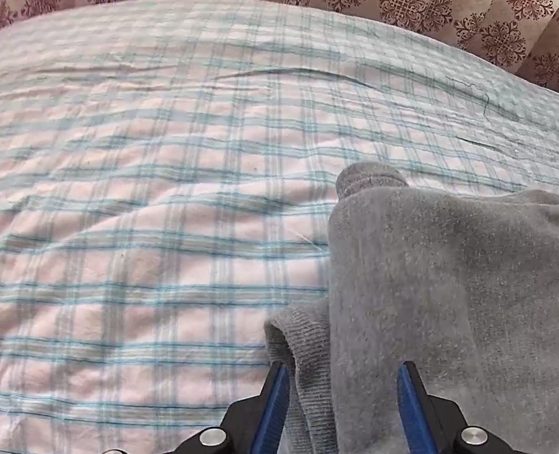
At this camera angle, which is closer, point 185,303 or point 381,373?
point 381,373

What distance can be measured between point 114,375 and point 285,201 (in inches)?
6.28

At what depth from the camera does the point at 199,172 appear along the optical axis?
0.254m

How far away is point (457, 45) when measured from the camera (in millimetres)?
673

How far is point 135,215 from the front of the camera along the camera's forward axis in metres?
0.215

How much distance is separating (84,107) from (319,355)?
0.304 meters

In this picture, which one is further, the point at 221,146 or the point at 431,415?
the point at 221,146

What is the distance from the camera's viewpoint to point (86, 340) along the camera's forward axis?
16.9cm

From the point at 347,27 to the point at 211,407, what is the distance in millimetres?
485

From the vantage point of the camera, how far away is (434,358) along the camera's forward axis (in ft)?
0.402

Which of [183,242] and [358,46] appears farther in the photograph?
[358,46]

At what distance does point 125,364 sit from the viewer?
167 mm

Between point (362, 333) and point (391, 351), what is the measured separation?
14 millimetres

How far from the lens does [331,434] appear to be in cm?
13.0

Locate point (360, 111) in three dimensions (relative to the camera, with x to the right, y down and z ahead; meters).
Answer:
(0.078, -0.121, 0.338)

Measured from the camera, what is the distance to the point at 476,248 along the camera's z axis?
0.160 m

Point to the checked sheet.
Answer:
(91, 208)

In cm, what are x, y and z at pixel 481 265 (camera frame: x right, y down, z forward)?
(10.5, 1.8, 15.8)
